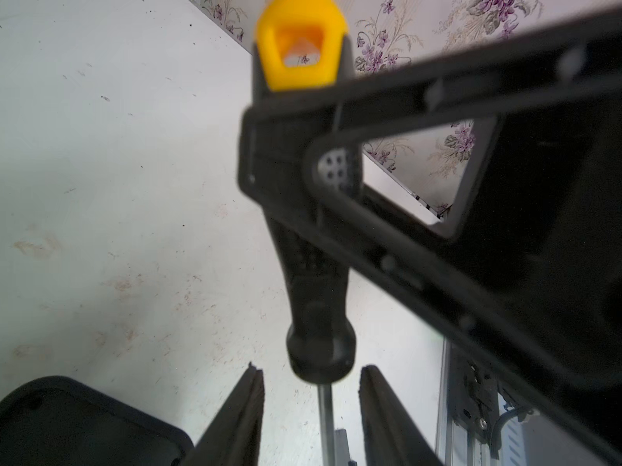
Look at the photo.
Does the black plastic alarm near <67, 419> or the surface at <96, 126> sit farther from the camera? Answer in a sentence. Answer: Seen from the camera, of the black plastic alarm near <67, 419> and the surface at <96, 126> the further one is the surface at <96, 126>.
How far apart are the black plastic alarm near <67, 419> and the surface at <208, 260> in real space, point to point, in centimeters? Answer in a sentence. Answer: The real-world distance between the black plastic alarm near <67, 419> and the surface at <208, 260> is approximately 13.6 centimeters.
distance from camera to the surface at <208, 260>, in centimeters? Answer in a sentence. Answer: Measured from the camera, the surface at <208, 260> is 25.3 centimeters away.
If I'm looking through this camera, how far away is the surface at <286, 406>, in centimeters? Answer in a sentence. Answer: The distance between the lens and the surface at <286, 406> is 22.1 centimeters.
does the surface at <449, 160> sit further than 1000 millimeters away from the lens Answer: no
